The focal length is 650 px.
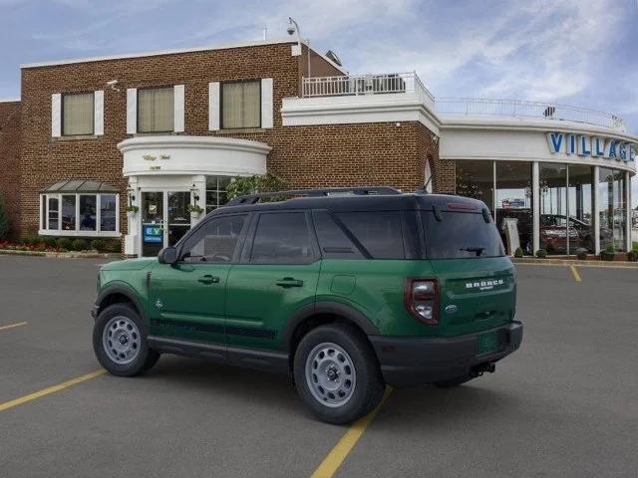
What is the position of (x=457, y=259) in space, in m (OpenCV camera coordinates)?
(1.08, 0.16, 5.09)

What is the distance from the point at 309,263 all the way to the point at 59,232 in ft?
71.5

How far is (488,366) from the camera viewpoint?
213 inches

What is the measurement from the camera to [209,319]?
588 cm

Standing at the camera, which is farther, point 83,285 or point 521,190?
point 521,190

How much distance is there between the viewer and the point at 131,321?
21.7ft

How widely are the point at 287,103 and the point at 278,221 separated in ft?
56.0

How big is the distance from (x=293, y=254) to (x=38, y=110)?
23.9m

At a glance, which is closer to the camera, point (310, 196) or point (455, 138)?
point (310, 196)

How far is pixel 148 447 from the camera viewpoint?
4.57 meters

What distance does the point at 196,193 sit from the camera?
2086 cm

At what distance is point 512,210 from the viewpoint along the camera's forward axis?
2427cm

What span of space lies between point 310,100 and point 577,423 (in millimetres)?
17861

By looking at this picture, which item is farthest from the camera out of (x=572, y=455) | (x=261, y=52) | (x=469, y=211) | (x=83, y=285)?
(x=261, y=52)

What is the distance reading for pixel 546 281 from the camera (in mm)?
16109

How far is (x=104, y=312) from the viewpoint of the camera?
678 cm

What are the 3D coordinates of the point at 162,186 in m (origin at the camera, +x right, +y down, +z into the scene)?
(-5.13, -1.72, 21.34)

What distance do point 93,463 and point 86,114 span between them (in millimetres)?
23270

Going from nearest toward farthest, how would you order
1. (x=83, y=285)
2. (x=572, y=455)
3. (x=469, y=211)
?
1. (x=572, y=455)
2. (x=469, y=211)
3. (x=83, y=285)

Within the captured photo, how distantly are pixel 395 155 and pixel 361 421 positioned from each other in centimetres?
1641

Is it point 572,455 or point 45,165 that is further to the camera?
point 45,165

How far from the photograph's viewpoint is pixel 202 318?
593 centimetres

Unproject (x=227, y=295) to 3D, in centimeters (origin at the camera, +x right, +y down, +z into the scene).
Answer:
(-81, 50, 576)
